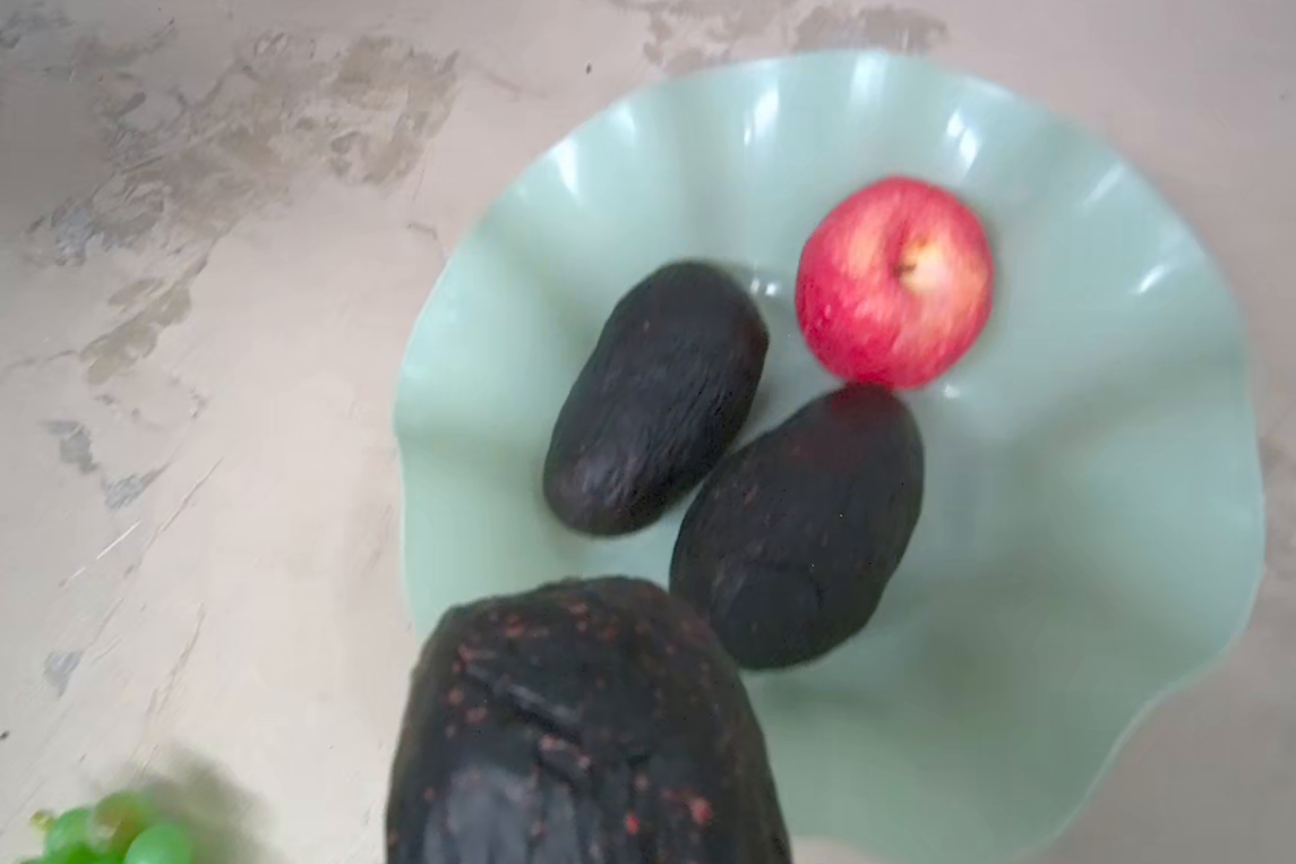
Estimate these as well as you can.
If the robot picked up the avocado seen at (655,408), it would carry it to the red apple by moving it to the right in the frame.
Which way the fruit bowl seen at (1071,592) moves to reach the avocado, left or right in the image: left.
